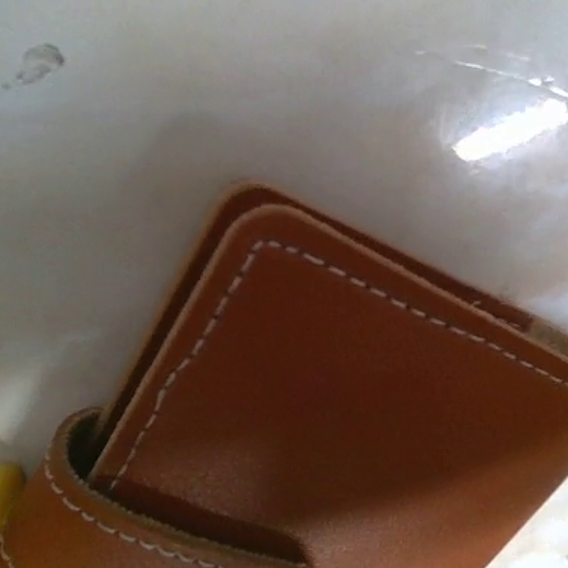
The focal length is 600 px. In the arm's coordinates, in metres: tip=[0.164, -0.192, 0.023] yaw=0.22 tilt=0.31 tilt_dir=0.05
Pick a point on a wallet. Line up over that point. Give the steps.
Wallet: at (363, 433)
Spot straight below the gripper: (328, 501)
Error right in the picture ≈ 0.003 m
Error up in the picture ≈ 0.021 m
Picture right, in the arm's axes = (cos(yaw), sin(yaw)) = (cos(0.22), sin(0.22)) = (0.976, 0.218)
Picture up, in the arm's axes = (-sin(yaw), cos(yaw)) = (-0.218, 0.976)
Move = error right × picture right + error up × picture up = 0.003 × (0.976, 0.218) + 0.021 × (-0.218, 0.976) = (-0.002, 0.021) m
New position = tip + move = (0.164, -0.192) + (-0.002, 0.021) = (0.162, -0.171) m
Distance to move = √((-0.002)² + 0.021²) = 0.021 m
Lined up to begin with (within 0.02 m)? 0.021 ≥ 0.02, so no
